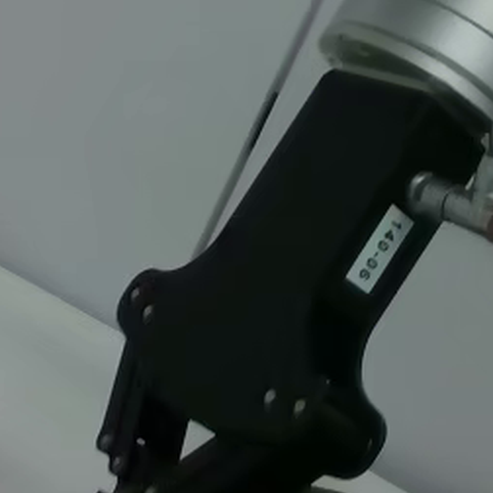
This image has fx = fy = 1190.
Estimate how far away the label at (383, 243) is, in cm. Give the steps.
Real size ≈ 2.4 cm
Edge pixels: (357, 286), (403, 213)
Size in pixels = √((403 - 357)² + (286 - 213)²) = 86 px
Distance from the camera = focal length · real size / size in pixels = 1190 · 2.4 / 86 = 33.2 cm
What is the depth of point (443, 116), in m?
0.329
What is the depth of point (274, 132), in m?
0.803
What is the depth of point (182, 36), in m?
0.815
